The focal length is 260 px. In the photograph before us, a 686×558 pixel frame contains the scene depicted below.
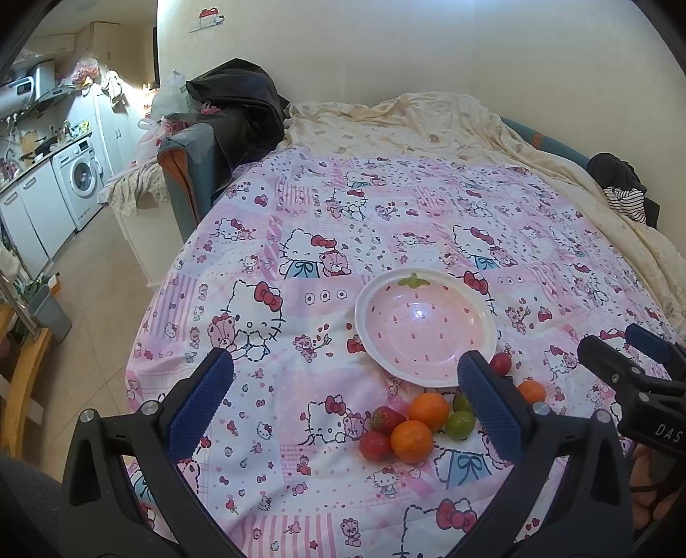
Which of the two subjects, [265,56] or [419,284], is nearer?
[419,284]

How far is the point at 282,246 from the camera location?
0.433 metres

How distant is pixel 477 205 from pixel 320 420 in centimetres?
60.0

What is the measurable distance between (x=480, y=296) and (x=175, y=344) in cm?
44.6

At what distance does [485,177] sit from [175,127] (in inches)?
40.06

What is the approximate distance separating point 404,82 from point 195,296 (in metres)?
1.639

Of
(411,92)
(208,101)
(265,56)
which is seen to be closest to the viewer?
(208,101)

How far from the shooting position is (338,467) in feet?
0.674

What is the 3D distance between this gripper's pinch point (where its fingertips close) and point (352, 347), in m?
0.189

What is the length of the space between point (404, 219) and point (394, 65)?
133.1 centimetres

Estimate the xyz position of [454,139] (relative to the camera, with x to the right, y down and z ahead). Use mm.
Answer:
(549, -684, 1119)

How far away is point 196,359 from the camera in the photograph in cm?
26.5

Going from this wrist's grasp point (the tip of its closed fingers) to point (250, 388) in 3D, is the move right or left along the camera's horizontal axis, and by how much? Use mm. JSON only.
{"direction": "left", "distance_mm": 97}

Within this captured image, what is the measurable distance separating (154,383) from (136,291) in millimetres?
956

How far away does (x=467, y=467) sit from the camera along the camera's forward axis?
18.7 centimetres

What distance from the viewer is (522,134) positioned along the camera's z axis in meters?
1.013

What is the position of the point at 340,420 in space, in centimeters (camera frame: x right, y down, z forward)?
(-0.4, 14.8, 24.2)

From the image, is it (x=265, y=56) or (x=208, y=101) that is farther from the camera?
(x=265, y=56)

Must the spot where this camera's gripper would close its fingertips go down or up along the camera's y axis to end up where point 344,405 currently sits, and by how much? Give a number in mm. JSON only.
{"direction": "down", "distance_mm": 101}

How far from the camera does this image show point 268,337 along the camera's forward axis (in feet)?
1.053

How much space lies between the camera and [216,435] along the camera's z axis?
19.4 cm

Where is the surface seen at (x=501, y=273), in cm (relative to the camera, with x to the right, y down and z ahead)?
(27.9, -0.4, 41.2)

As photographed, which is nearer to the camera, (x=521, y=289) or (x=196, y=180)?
(x=521, y=289)

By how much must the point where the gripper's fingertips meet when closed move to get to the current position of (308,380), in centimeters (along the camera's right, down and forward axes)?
(-3.9, 7.7, 13.6)

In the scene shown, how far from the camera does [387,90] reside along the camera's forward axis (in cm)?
130.3

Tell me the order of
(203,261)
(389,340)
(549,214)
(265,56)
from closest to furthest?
(389,340)
(203,261)
(549,214)
(265,56)

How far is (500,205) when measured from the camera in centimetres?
60.4
